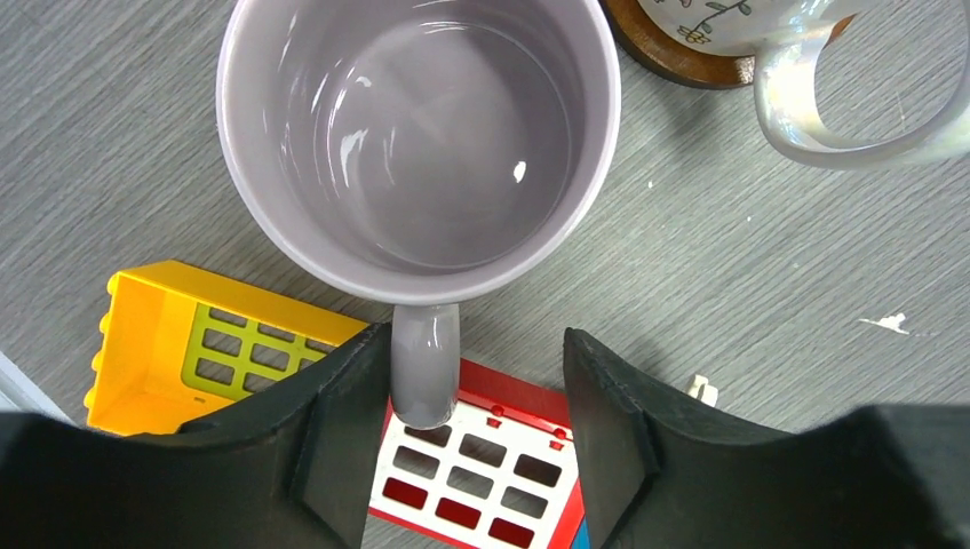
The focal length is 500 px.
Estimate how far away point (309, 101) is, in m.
0.130
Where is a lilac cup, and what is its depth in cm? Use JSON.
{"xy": [418, 137], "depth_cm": 14.1}
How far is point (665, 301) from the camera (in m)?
0.217
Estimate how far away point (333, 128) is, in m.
0.137
